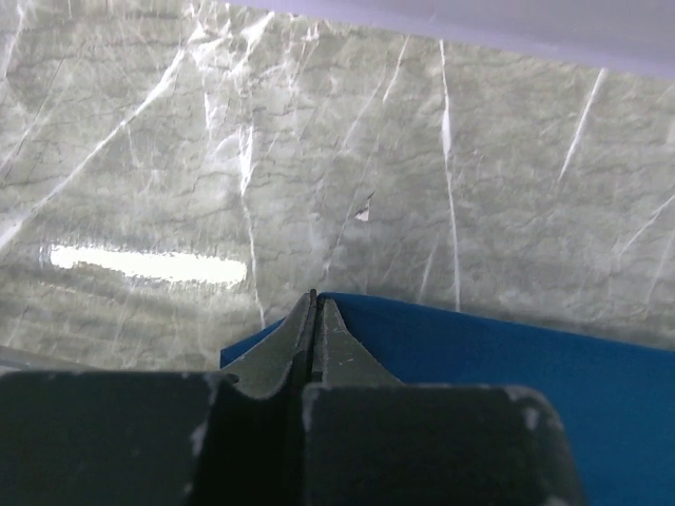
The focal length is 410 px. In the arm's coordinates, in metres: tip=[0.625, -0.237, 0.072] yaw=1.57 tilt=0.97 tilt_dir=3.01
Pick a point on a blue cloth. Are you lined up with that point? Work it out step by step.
Blue cloth: pixel (610, 390)
Spot straight below the gripper: (305, 300)
Gap right in the image ≈ 0.163 m
Gap up in the image ≈ -0.048 m
Image right, in the arm's axes = (cos(yaw), sin(yaw)) = (cos(1.57), sin(1.57)) = (0.001, 1.000)
Image up, in the arm's axes = (-sin(yaw), cos(yaw)) = (-1.000, 0.001)
Move = gap right * image right + gap up * image up = 0.163 * (0.001, 1.000) + (-0.048) * (-1.000, 0.001) = (0.048, 0.163) m
Target = tip + move = (0.625, -0.237) + (0.048, 0.163) = (0.673, -0.074) m
Length of the move = sqrt(0.048^2 + 0.163^2) = 0.170 m
Lined up (within 0.02 m)? 0.170 >= 0.02, so no
